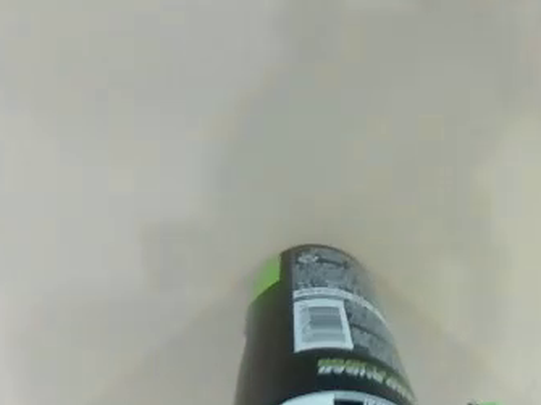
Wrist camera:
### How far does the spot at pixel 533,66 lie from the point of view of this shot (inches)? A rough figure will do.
Approximately 9 inches.

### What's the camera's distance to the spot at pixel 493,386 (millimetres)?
It's roughly 269 millimetres from the lens.

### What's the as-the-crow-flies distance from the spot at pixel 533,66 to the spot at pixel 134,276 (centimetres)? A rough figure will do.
Around 20 centimetres, point to point.

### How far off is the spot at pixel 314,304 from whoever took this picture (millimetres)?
190 millimetres, roughly.

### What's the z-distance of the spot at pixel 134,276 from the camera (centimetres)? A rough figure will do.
26 centimetres.

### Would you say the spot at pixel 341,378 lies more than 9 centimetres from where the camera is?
Yes.

